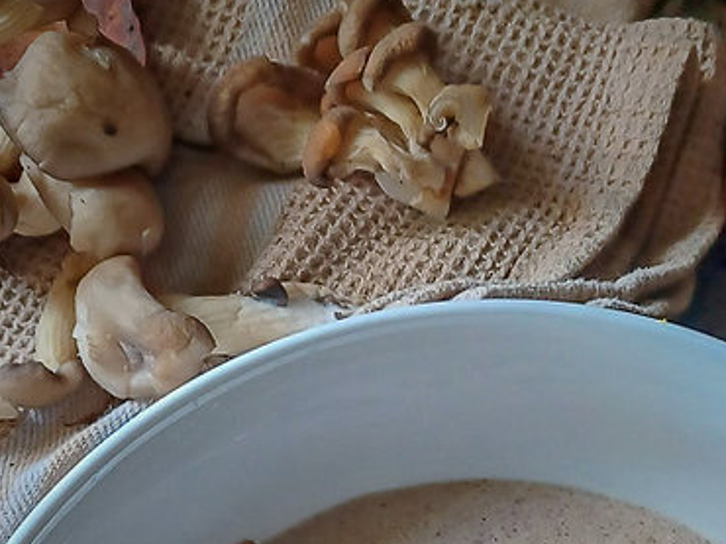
What is the depth value of the raw mushroom cluster near x=360, y=108? (in cm) -> 37.3 cm
